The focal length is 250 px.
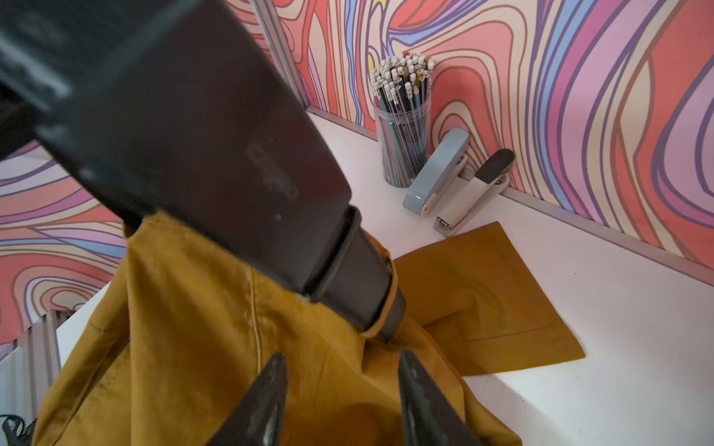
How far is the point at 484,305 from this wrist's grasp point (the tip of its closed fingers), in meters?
0.313

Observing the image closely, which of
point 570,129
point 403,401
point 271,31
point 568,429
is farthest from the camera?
point 271,31

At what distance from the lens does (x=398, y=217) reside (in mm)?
444

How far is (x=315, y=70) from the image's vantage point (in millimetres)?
594

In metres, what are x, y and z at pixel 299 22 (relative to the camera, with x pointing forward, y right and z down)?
(0.528, -0.097, -0.395)

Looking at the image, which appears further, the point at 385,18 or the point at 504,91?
the point at 385,18

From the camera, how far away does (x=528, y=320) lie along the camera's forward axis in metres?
0.317

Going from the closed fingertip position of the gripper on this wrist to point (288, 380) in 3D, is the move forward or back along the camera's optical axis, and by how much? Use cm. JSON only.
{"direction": "back", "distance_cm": 2.0}

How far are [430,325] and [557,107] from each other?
0.316 meters

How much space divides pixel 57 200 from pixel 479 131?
760mm

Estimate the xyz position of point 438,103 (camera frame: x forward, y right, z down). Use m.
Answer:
(0.435, 0.164, -0.194)

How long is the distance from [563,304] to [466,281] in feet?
0.374

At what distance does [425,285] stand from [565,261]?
0.192 metres

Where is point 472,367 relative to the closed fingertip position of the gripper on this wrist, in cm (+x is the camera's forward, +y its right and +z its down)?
(21.2, 15.6, 11.6)

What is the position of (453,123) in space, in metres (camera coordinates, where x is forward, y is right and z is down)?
(0.440, 0.192, -0.163)

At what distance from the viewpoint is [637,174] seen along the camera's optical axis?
0.311 metres

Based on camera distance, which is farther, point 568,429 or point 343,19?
point 343,19

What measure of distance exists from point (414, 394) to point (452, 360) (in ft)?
0.935

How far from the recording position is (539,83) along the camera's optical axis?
322 mm

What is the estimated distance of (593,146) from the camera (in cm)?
32.5

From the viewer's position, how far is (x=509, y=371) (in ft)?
0.975

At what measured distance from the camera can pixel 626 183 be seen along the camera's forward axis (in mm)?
325

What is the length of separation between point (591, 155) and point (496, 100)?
0.140m

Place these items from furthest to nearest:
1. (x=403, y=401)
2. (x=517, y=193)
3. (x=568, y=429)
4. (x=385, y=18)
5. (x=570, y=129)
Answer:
(x=517, y=193), (x=385, y=18), (x=570, y=129), (x=568, y=429), (x=403, y=401)

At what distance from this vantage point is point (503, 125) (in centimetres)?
38.5

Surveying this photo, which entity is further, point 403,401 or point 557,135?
point 557,135

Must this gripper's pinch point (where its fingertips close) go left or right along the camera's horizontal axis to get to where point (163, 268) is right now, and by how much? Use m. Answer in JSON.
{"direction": "left", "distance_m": 0.123}
